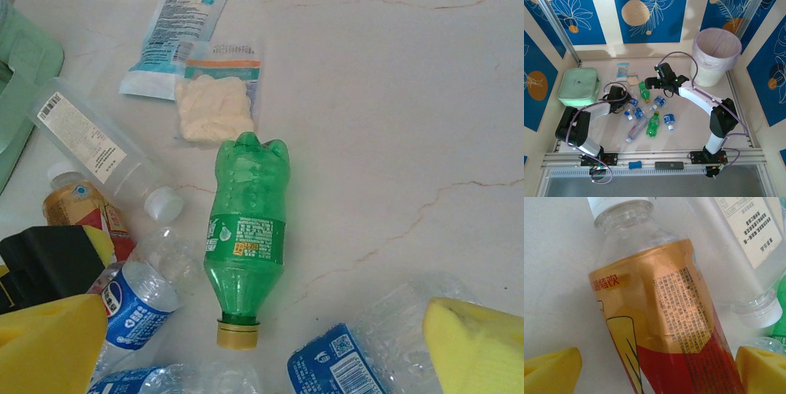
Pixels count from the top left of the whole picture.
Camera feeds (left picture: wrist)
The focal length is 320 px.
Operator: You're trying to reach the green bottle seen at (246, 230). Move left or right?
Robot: left
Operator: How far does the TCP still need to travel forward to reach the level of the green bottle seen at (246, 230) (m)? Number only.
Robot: 0.121
